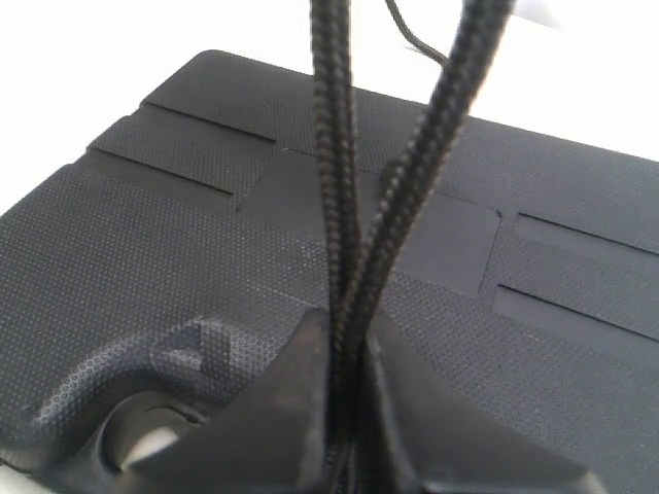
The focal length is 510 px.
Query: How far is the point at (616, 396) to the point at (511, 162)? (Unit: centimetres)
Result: 10.2cm
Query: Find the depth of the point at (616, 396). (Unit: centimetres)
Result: 15.2cm
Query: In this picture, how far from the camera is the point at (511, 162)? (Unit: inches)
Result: 8.6in
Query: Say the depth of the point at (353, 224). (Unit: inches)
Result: 3.7in
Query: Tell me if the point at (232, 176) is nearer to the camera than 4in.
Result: no
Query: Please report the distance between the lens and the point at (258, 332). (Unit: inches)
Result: 6.4in
